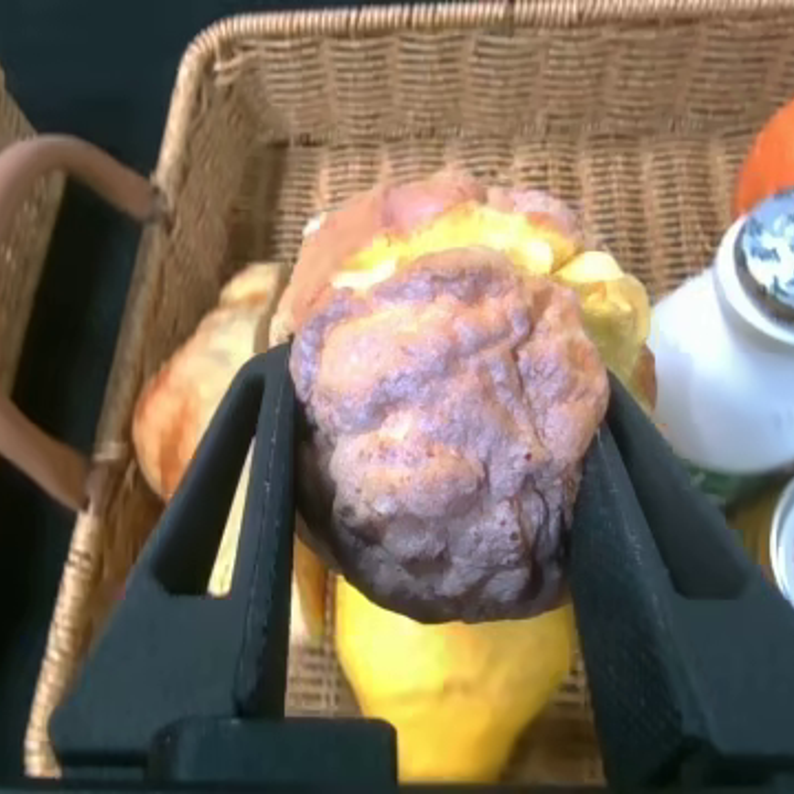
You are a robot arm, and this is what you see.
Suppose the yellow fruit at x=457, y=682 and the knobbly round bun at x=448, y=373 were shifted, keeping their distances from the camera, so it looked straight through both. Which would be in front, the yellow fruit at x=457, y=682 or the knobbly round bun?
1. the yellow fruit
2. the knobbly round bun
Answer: 2
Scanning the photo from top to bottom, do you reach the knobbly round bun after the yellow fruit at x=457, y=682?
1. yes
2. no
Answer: 2
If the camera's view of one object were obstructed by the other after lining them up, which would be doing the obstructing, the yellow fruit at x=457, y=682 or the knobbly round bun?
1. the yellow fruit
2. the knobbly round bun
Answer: 2
